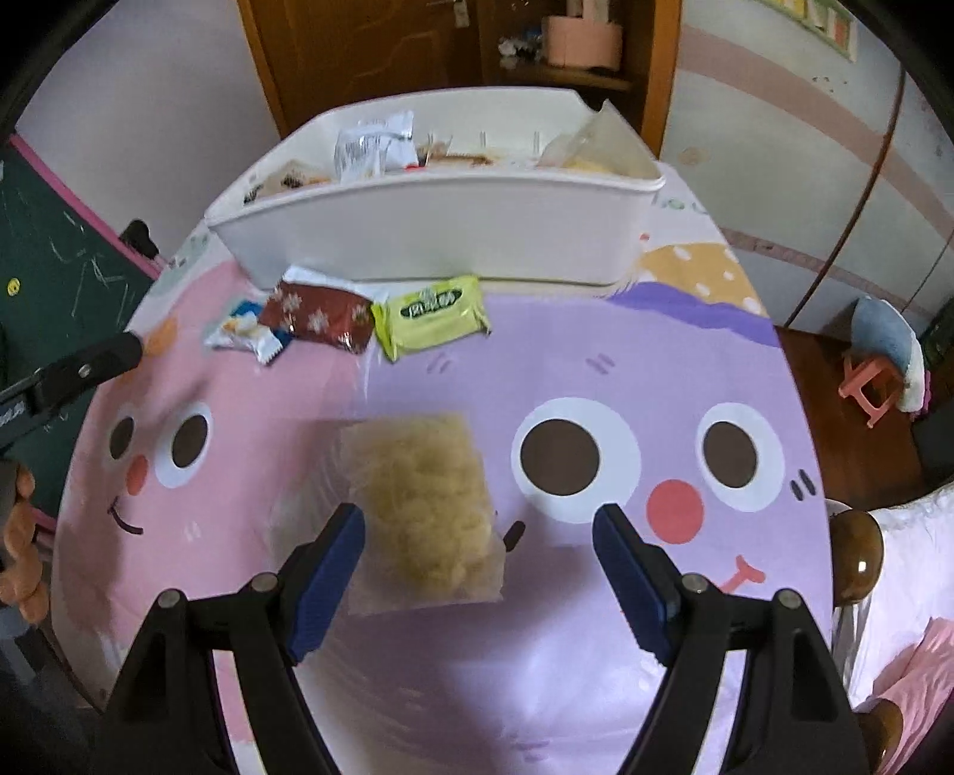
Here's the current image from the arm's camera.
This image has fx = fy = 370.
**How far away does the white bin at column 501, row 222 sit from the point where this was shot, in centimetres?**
18.9

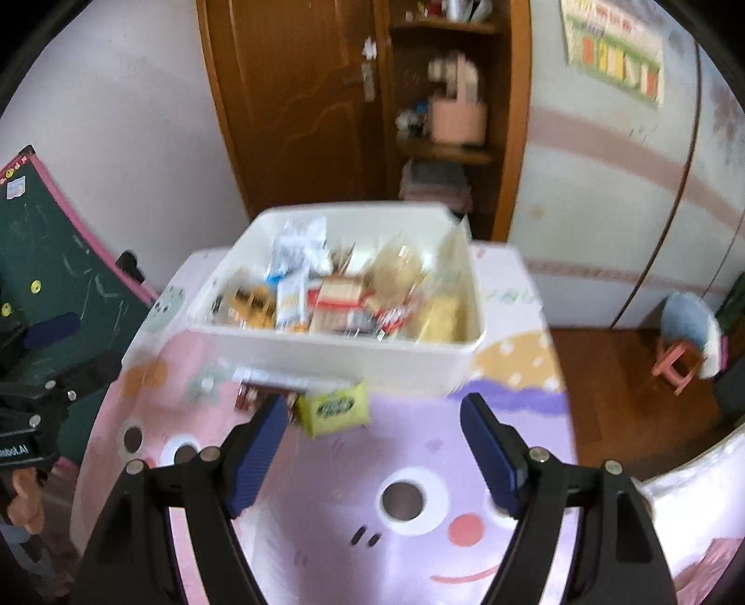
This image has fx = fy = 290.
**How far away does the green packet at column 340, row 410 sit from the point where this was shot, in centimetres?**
27.0

